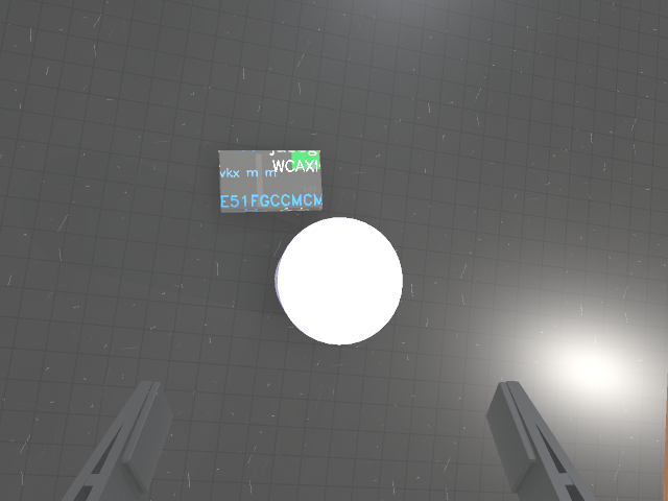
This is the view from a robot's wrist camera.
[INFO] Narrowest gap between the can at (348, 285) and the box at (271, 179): 2.2 centimeters
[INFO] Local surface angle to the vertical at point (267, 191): 90 degrees
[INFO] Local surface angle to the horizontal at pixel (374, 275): 0 degrees
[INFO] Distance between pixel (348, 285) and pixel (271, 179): 13.6 centimeters
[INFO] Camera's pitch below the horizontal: 80 degrees
